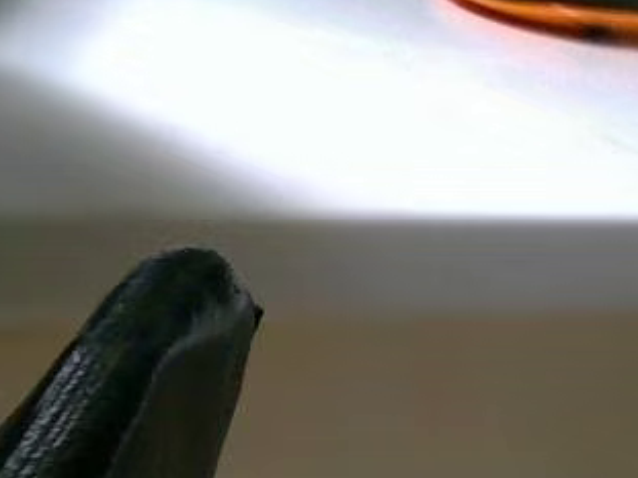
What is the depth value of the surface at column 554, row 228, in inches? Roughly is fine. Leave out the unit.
10
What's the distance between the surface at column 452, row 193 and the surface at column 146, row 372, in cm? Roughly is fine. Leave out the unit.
20
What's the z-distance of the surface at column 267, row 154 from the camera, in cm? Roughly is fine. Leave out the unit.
29
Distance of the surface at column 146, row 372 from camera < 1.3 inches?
No
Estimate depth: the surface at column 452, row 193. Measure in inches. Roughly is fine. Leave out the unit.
10
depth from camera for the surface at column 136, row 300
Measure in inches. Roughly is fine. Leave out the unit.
3
